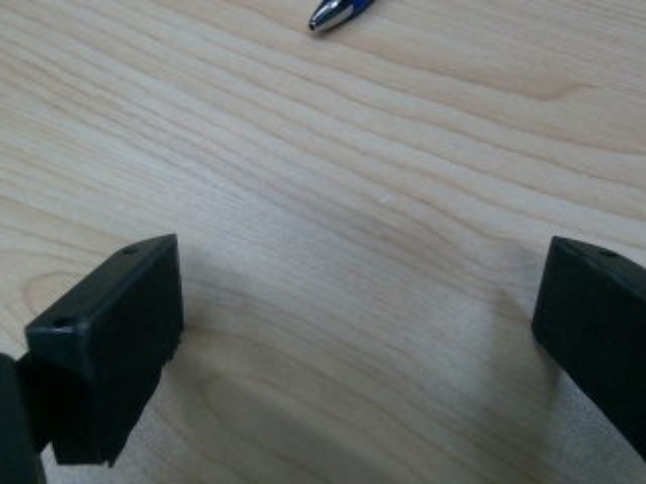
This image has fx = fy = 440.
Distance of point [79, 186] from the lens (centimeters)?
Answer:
approximately 11.8 centimeters
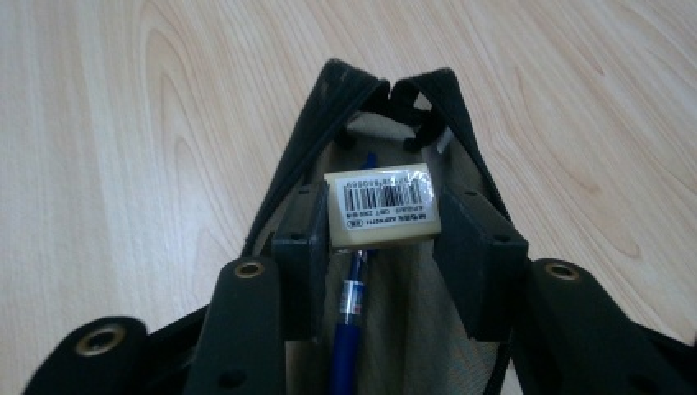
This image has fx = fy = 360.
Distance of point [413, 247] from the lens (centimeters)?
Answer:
approximately 19.5 centimeters
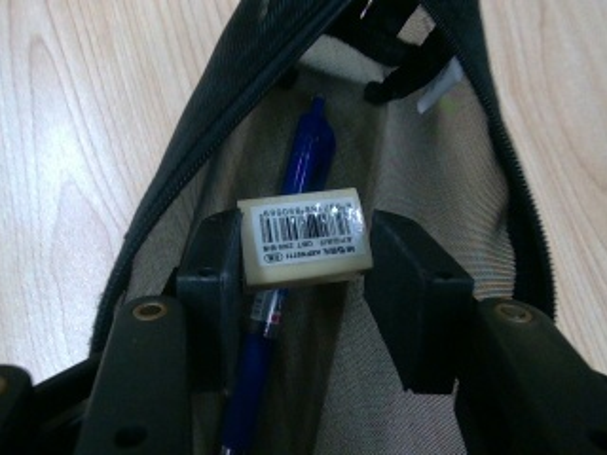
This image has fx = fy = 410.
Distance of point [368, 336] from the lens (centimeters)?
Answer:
approximately 16.4 centimeters
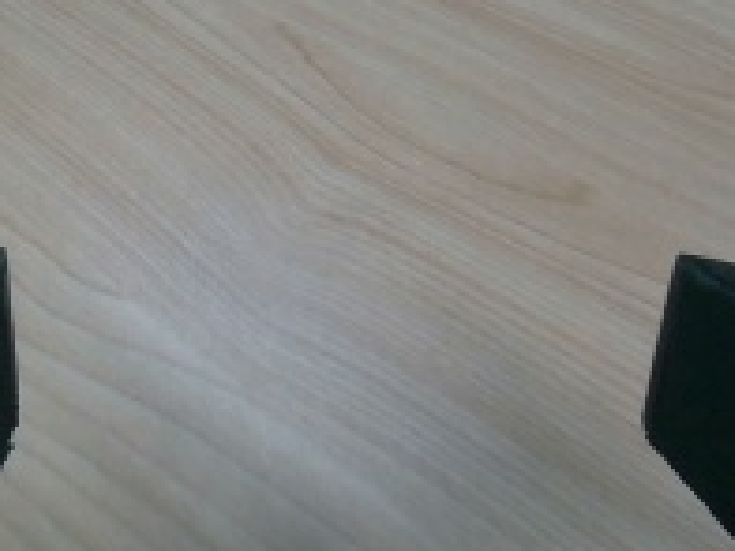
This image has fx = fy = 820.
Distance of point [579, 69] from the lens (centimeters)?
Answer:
approximately 23.5 centimeters
